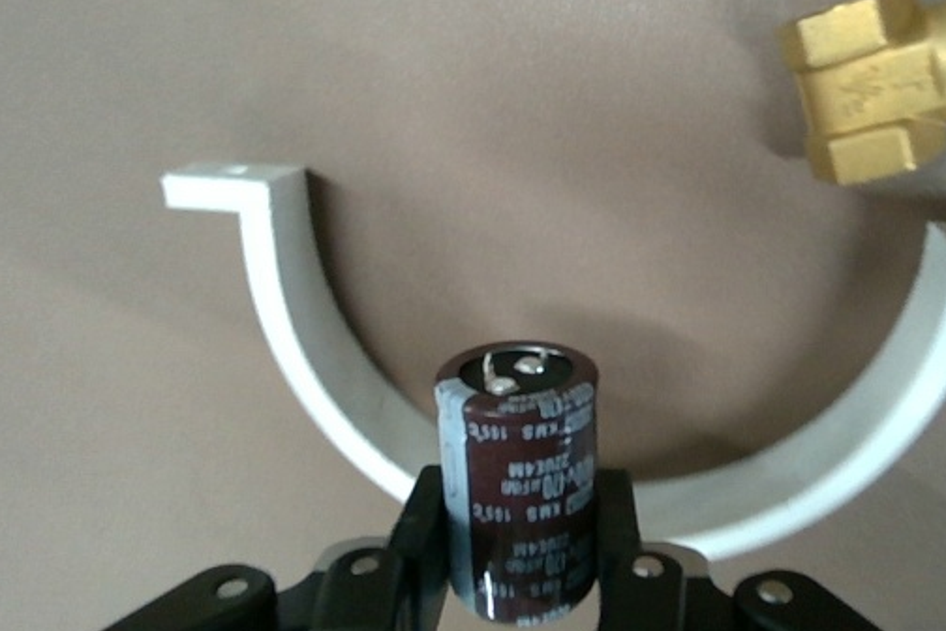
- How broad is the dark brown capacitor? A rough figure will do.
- roughly 3 centimetres
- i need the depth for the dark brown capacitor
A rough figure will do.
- roughly 13 centimetres
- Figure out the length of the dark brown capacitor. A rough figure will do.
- roughly 5 centimetres
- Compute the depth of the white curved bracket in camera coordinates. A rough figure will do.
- roughly 18 centimetres
